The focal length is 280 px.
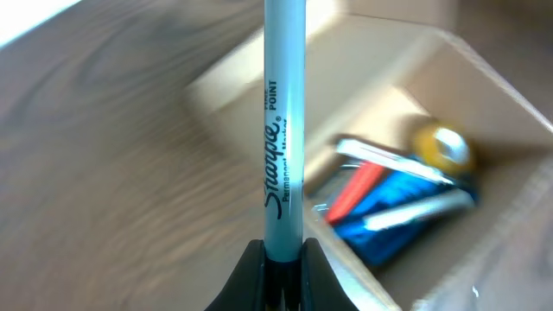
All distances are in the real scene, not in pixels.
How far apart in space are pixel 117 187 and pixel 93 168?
0.036 m

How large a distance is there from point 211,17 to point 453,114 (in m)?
0.302

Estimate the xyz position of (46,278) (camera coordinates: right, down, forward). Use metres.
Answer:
(-0.244, 0.129, 0.292)

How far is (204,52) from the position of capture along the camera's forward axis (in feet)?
1.121

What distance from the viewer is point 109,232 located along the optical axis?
30.1cm

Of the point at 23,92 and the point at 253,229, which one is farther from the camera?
the point at 23,92

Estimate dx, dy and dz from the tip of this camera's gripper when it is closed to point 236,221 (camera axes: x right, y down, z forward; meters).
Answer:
(-0.044, 0.037, 0.206)

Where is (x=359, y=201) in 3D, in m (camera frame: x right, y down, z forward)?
(0.081, 0.046, 0.281)

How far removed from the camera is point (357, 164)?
29.2cm

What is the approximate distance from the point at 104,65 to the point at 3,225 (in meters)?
0.209

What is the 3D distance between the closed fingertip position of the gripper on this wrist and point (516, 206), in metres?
0.209

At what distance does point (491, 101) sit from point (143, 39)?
38.0 centimetres

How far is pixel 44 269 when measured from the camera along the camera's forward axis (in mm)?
294

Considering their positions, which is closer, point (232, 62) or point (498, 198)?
point (498, 198)

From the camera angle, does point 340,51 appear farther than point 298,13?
Yes

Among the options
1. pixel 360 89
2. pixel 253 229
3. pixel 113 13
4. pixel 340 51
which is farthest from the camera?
pixel 113 13

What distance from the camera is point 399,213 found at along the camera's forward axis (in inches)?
10.21

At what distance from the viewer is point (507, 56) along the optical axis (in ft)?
1.103

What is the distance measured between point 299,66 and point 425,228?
0.265 metres

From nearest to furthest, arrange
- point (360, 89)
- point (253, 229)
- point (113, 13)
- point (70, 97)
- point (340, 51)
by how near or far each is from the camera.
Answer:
point (360, 89), point (340, 51), point (253, 229), point (70, 97), point (113, 13)

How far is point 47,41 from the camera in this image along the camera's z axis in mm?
346

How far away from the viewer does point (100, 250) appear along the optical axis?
297mm

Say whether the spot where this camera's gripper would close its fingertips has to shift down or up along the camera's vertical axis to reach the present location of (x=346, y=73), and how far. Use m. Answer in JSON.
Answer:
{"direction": "up", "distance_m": 0.107}

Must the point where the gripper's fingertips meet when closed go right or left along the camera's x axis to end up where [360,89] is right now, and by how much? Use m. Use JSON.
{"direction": "right", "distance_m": 0.068}

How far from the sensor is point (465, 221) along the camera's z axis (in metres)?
0.241

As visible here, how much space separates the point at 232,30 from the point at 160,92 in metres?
0.116

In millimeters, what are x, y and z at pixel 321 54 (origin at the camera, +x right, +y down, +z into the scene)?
(45, -105, 290)
